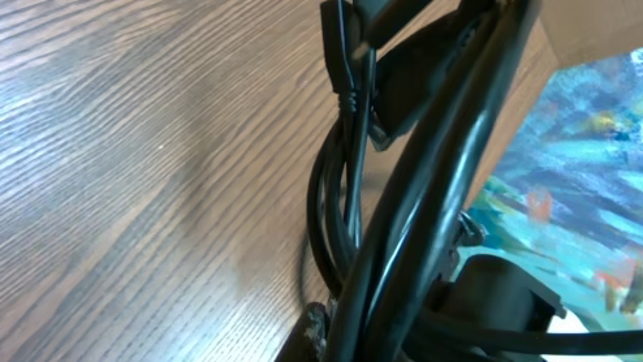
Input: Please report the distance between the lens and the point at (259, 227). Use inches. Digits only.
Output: 14.5
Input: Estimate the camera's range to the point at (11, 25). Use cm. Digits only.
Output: 28.1
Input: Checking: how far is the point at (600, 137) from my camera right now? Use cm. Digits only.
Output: 76.2
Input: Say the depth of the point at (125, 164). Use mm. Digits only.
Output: 312
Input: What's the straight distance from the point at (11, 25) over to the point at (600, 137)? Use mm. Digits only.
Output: 872
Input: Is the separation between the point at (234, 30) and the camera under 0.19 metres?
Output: No.
